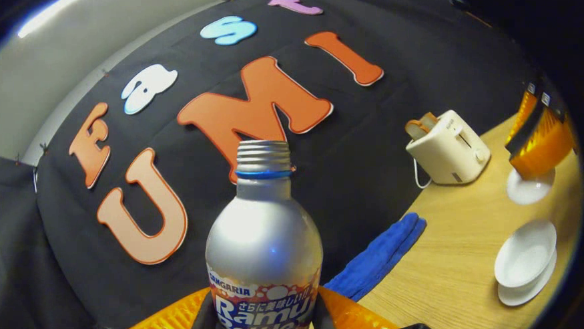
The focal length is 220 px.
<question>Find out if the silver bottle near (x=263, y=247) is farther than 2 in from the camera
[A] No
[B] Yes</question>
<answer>[B] Yes</answer>
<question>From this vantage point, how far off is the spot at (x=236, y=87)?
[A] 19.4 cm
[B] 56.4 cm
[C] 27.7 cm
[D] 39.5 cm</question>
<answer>[B] 56.4 cm</answer>
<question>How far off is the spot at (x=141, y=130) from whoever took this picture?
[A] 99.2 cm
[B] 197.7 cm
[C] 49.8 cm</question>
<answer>[C] 49.8 cm</answer>
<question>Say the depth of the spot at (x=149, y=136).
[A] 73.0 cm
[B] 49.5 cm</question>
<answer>[B] 49.5 cm</answer>
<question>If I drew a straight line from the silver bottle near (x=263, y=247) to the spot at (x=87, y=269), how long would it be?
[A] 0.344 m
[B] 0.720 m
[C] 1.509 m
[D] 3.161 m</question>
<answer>[B] 0.720 m</answer>
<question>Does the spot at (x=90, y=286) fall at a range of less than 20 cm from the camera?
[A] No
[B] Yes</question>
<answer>[A] No</answer>
